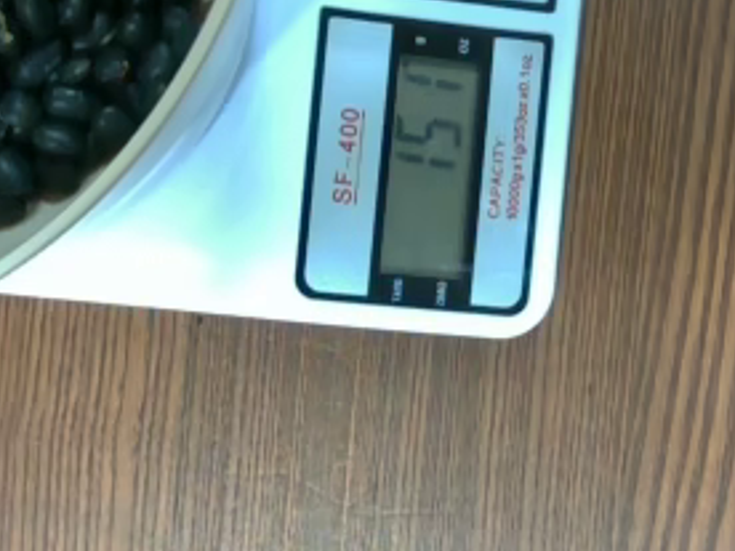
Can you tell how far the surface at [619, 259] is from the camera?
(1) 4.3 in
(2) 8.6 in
2
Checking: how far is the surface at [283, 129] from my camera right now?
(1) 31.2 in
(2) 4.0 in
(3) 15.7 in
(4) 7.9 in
4
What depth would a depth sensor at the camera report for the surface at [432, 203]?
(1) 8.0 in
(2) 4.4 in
1
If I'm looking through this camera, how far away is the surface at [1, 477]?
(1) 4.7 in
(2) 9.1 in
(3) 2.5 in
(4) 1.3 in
2
